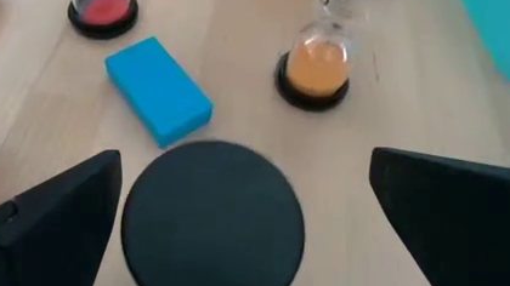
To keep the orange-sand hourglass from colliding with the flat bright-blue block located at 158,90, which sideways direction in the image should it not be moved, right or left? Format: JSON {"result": "left"}
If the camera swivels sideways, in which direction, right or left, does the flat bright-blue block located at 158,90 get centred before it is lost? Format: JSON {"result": "left"}
